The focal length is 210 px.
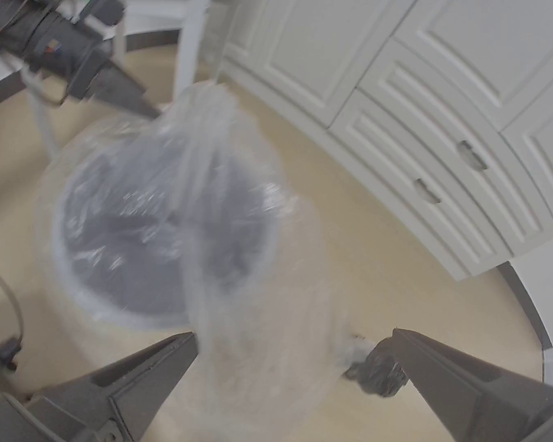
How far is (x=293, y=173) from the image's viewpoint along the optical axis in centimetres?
64.6

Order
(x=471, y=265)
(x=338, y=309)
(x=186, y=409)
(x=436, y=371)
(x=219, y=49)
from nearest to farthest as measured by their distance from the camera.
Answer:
(x=436, y=371) < (x=186, y=409) < (x=338, y=309) < (x=219, y=49) < (x=471, y=265)

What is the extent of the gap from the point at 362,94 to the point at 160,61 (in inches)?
34.97

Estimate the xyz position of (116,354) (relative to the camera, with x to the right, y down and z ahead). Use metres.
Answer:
(-0.273, 0.218, 0.267)

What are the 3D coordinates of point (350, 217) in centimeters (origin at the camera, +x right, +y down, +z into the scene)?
(22.7, -1.1, 62.9)

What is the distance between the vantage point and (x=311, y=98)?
2.243ft

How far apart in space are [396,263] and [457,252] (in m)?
0.28

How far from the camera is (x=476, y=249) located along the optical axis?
54.9 centimetres

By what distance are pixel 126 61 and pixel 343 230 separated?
114.0 centimetres

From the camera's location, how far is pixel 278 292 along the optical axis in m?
0.43

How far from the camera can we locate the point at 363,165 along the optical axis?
2.325ft

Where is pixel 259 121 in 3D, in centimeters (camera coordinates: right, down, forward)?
(-6.3, -36.4, 73.5)

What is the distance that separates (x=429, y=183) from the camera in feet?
1.88

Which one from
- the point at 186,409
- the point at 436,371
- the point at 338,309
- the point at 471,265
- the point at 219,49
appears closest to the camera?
the point at 436,371

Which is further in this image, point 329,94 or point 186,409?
point 329,94

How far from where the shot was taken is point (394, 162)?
619 millimetres

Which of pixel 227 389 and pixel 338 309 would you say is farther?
pixel 338 309

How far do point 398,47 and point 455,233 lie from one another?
0.61 m

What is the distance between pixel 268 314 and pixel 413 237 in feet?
2.04

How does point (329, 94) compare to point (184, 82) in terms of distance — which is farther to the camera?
point (329, 94)

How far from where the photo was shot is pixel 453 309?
583mm

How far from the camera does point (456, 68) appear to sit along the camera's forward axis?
35.7 cm

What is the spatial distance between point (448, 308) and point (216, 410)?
780mm
